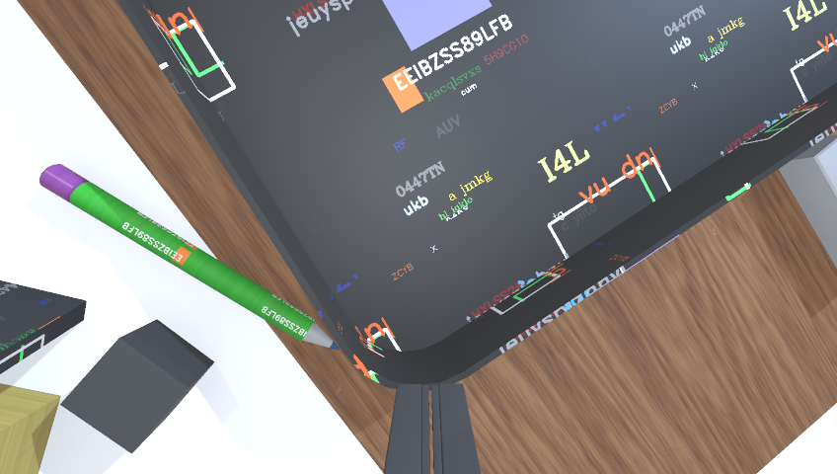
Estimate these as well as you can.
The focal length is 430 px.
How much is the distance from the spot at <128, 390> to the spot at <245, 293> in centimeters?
4.8 cm.
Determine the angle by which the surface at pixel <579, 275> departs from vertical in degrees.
0°.
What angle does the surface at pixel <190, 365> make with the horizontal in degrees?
90°.
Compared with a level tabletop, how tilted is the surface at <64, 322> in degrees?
90°.
